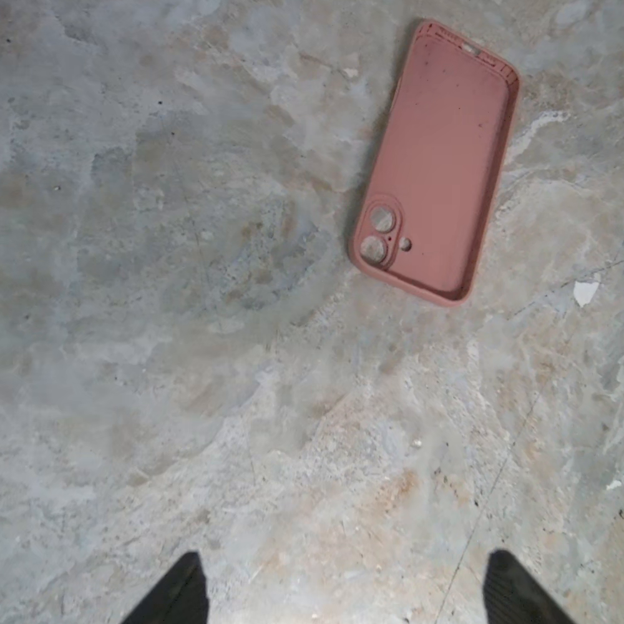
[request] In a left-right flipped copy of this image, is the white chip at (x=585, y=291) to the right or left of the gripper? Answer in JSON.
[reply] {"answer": "left"}
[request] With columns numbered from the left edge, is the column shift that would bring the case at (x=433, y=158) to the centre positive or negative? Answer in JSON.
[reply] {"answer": "negative"}
